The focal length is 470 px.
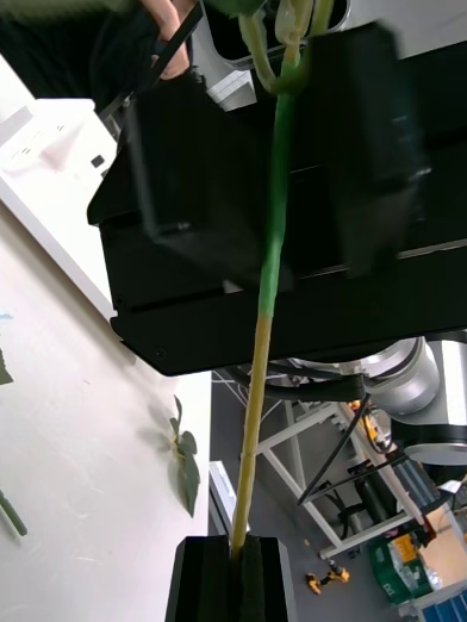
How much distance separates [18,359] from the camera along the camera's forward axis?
1.488 ft

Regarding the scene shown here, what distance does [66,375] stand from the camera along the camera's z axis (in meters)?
0.51

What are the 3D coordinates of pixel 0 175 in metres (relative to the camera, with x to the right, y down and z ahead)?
(-0.267, -0.155, 0.535)

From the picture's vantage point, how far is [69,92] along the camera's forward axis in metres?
1.35

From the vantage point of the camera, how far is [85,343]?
57.6 cm

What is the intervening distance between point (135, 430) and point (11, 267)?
239 millimetres

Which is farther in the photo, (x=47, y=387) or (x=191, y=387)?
(x=191, y=387)

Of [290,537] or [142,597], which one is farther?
[290,537]

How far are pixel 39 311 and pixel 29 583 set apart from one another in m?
0.29

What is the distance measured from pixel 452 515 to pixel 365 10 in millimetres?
5291

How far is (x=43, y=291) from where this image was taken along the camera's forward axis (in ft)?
1.83

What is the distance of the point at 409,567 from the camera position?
4433 mm

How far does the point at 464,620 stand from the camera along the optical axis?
12.209 feet

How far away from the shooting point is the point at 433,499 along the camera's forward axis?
10.417 feet

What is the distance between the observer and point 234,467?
8.931ft

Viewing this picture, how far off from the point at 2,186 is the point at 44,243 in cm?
7.8

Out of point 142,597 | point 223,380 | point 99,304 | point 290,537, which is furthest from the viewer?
point 223,380

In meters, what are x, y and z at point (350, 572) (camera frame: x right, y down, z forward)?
(0.912, 2.038, 3.576)

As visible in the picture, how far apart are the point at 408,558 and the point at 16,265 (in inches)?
200.58

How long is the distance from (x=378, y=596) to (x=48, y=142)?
441.9 centimetres

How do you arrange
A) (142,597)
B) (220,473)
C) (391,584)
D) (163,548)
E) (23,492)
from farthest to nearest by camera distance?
(391,584), (220,473), (163,548), (142,597), (23,492)

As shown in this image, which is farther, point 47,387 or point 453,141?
point 47,387

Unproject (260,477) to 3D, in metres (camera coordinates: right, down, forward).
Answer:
(0.172, 1.074, 2.993)
